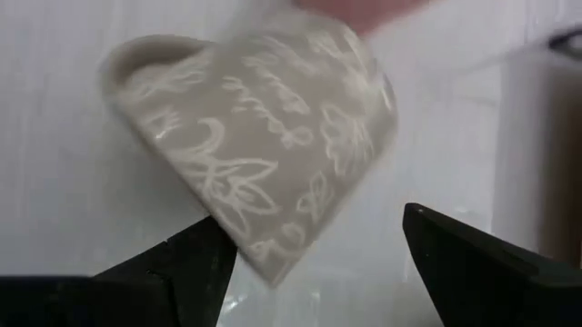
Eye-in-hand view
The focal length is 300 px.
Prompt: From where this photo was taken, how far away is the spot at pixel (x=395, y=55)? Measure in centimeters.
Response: 22.7 cm

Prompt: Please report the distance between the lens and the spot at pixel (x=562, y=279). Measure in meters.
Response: 0.054 m

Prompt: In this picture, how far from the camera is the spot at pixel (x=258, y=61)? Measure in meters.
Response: 0.095 m

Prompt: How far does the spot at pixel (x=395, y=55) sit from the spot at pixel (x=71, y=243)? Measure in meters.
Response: 0.250 m

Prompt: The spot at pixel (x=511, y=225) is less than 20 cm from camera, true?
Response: No

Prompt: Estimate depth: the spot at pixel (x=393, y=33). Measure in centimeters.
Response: 22.7 cm

